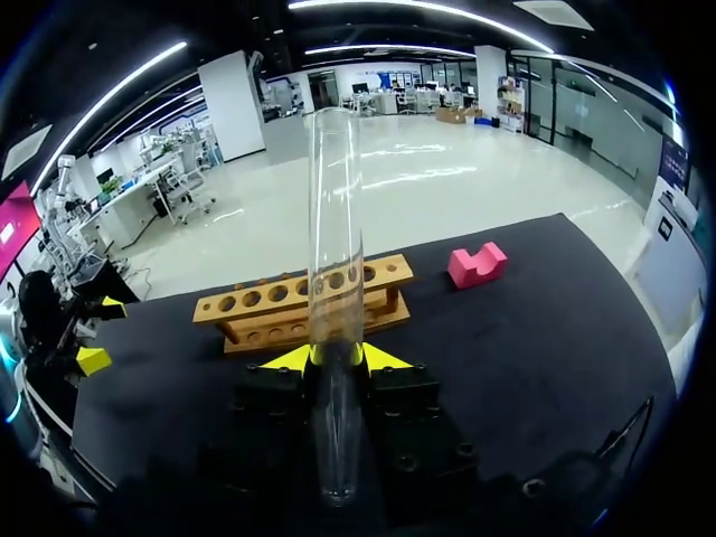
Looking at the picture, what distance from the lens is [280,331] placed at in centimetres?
28.0

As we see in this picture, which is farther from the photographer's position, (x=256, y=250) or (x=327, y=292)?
(x=256, y=250)

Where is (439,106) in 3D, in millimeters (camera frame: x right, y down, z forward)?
(2530, -4099, 4946)

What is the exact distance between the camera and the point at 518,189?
7.022 ft

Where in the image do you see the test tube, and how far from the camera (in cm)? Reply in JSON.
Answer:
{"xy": [337, 247], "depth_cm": 9.7}

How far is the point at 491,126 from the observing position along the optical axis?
446.2 cm

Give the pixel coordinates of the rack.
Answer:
[303, 303]

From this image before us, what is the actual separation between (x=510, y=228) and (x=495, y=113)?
641.3 centimetres

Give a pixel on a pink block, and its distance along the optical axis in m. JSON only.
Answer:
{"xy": [478, 265], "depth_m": 0.300}

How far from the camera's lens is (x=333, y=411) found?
8.5cm

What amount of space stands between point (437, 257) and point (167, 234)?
3155 millimetres

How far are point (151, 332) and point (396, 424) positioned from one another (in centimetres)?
43.5

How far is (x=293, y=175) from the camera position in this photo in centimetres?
298.9

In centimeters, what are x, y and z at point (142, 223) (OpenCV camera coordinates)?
(-321.6, -60.2, 272.9)

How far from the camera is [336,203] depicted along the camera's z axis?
99mm

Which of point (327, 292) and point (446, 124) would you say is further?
point (446, 124)

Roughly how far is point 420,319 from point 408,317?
0.061ft

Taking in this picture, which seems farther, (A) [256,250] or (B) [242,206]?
(B) [242,206]

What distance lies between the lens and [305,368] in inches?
3.42

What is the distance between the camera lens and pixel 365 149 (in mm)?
3430
